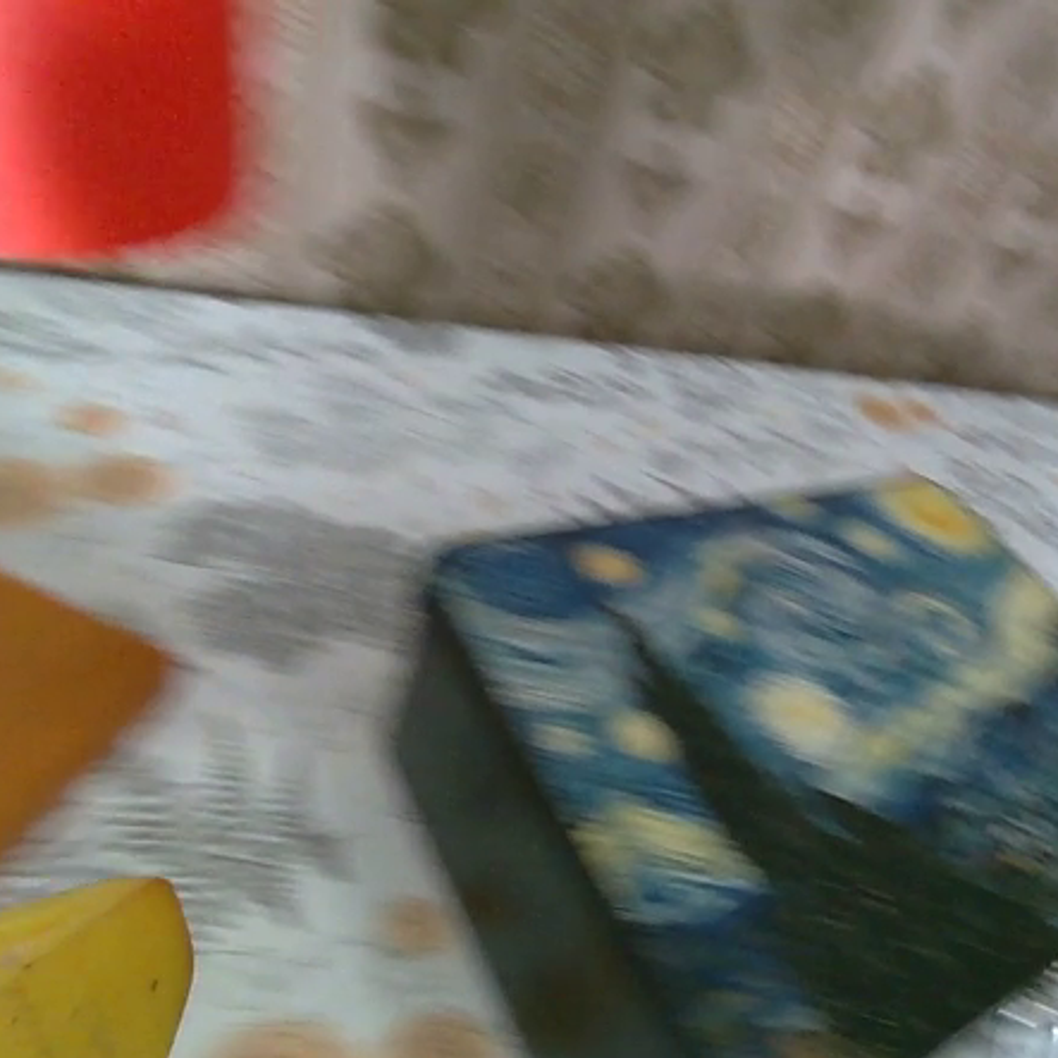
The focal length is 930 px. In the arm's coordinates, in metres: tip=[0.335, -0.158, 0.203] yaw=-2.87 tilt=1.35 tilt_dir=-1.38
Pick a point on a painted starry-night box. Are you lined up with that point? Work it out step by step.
Painted starry-night box: at (791, 777)
Spot straight below the gripper: below the picture
Offset right in the picture ≈ 0.077 m
Offset up in the picture ≈ 0.109 m
Picture right, in the arm's axes = (cos(yaw), sin(yaw)) = (cos(-2.87), sin(-2.87)) = (-0.963, -0.268)
Picture up, in the arm's axes = (-sin(yaw), cos(yaw)) = (0.268, -0.963)
Move = offset right · picture right + offset up · picture up = 0.077 · (-0.963, -0.268) + 0.109 · (0.268, -0.963) = (-0.045, -0.126) m
Target = tip + move = (0.335, -0.158) + (-0.045, -0.126) = (0.290, -0.284) m
Distance to move = √((-0.045)² + (-0.126)²) = 0.134 m
Lined up (within 0.02 m)? 0.134 ≥ 0.02, so no
